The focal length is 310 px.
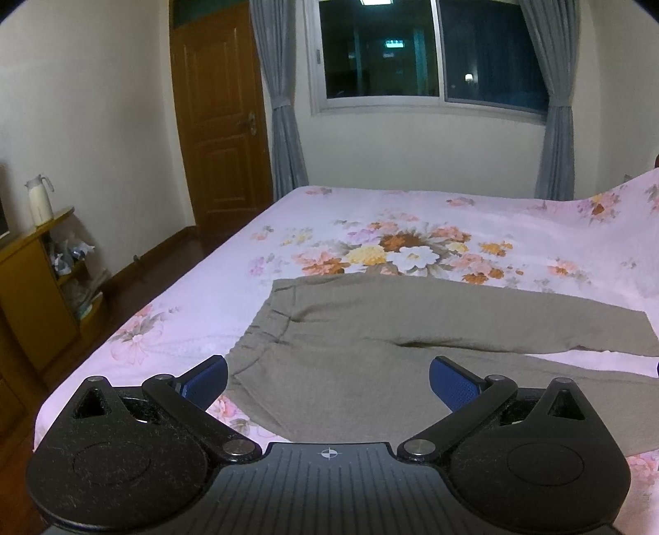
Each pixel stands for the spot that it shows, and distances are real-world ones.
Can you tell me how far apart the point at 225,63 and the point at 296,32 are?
1.935 feet

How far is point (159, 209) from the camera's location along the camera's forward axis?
7.372ft

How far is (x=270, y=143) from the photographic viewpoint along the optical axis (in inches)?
79.96

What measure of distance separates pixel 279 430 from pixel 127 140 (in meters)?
2.386

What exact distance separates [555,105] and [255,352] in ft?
7.116

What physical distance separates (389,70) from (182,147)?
1766 mm

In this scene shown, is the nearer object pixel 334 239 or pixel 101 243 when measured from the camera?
pixel 334 239

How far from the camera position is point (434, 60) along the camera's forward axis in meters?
1.551

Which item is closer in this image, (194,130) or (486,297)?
(486,297)

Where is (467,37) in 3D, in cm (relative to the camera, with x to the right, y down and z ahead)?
(90.4, -164.1, 138.9)

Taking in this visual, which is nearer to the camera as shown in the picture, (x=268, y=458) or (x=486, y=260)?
(x=268, y=458)

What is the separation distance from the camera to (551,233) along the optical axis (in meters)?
0.826

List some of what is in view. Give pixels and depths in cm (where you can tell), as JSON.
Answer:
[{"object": "pink floral bedsheet", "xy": [412, 231], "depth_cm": 90.1}, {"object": "grey-brown knit pants", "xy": [371, 342], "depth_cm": 49.1}, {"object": "dark sliding window", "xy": [433, 50]}, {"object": "white jug", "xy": [39, 200]}, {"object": "yellow wooden cabinet", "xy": [29, 296]}, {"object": "brown wooden door", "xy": [220, 124], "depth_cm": 204.2}]

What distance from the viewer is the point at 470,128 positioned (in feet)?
5.480

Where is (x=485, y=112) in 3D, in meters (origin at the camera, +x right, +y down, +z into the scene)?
(1.018, -1.136, 1.605)

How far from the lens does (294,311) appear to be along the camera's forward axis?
0.583 meters

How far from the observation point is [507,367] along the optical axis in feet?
1.333

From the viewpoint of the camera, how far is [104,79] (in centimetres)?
134.9
